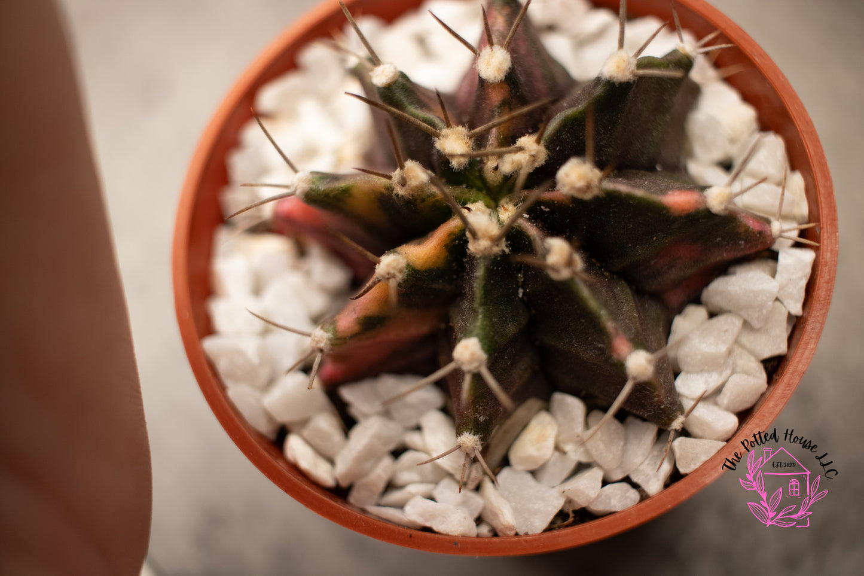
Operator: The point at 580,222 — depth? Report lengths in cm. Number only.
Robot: 7.2
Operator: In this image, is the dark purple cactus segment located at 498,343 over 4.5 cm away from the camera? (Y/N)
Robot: Y
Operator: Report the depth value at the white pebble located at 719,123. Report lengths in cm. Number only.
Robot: 8.7
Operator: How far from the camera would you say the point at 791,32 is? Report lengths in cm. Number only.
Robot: 11.0
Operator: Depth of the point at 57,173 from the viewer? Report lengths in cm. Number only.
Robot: 6.1
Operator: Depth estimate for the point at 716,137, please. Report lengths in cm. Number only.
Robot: 8.8
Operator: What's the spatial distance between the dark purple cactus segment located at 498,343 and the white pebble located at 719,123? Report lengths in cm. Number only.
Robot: 3.8
